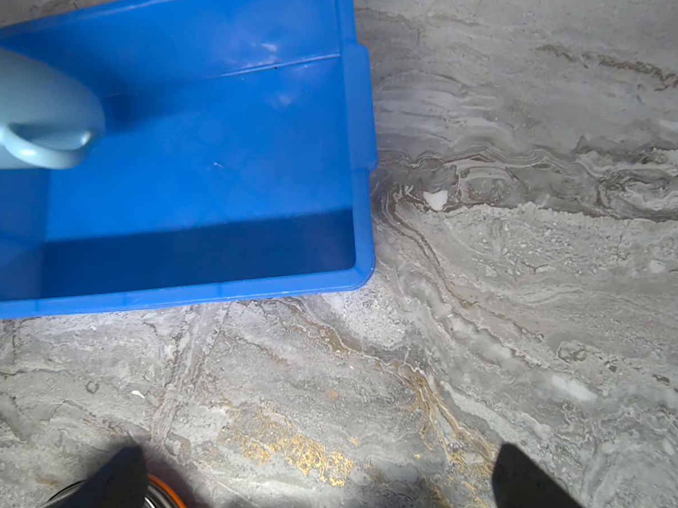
[INFO] range to the light blue mug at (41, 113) from gripper tips: 30.6 cm
[INFO] the bright blue plastic bin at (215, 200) offset from fingertips along pointing direction: 29.8 cm
[INFO] TCP lateral offset to the bright blue plastic bin: 9.8 cm to the left
